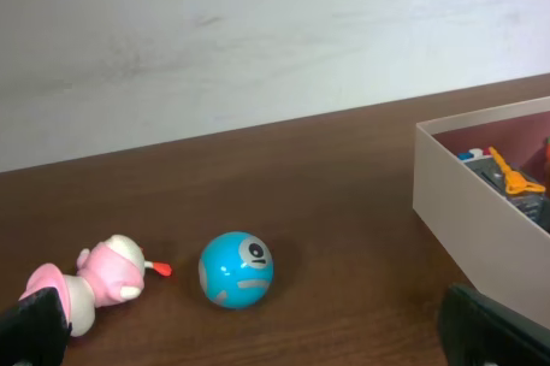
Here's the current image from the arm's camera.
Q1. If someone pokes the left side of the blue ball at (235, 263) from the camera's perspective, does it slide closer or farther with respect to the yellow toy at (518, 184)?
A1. Closer.

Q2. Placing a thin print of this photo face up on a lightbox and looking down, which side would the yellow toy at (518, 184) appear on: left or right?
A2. Right.

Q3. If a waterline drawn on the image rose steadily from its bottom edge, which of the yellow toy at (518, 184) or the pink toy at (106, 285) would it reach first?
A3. The pink toy.

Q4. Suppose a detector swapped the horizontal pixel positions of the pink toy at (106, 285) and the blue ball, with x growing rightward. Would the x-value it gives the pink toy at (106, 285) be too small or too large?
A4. Too large.

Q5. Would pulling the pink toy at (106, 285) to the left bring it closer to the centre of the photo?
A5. No.

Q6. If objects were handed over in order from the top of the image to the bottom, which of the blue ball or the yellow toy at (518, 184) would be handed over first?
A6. The yellow toy.

